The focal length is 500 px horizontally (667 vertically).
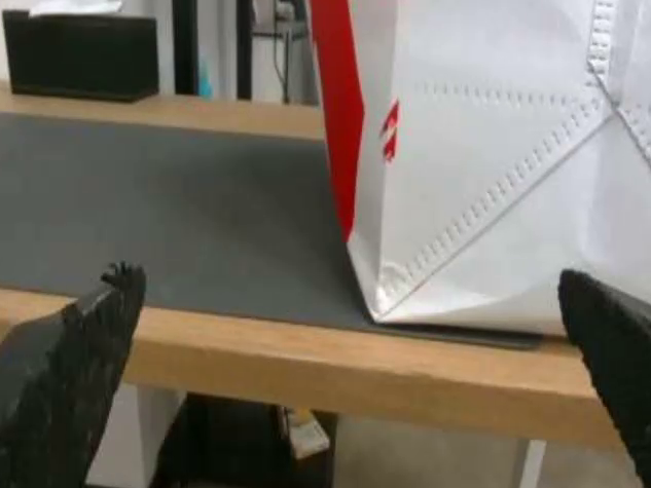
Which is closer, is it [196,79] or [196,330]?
[196,330]

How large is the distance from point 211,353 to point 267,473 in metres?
1.034

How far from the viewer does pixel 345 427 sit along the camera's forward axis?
1480 mm

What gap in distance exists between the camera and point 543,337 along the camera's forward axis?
0.297 meters

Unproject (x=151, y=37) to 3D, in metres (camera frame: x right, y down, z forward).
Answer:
(-0.294, -0.261, 0.854)

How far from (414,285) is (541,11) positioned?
0.398 feet

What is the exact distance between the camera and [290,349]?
0.907 ft

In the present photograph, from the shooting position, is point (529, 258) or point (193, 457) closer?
point (529, 258)

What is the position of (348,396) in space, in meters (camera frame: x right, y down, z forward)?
(0.013, 0.063, 0.274)

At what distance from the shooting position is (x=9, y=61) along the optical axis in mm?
798

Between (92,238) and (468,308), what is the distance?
10.87 inches

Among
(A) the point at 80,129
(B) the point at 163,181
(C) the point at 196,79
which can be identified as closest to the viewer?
(B) the point at 163,181

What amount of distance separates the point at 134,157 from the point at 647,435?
54.0cm

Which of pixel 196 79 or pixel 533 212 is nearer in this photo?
pixel 533 212

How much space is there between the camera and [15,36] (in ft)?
2.576

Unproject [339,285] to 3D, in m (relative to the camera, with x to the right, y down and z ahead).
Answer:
(0.010, 0.021, 0.337)

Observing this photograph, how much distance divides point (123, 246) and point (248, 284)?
106 mm

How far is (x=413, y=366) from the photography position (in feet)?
0.891

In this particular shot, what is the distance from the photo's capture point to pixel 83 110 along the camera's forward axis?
0.735 metres

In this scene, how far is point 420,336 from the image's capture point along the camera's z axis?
0.960ft

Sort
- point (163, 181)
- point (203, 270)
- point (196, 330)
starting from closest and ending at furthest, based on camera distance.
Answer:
point (196, 330) < point (203, 270) < point (163, 181)

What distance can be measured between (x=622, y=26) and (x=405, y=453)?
1293mm

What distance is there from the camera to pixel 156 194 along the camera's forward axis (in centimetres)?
45.8
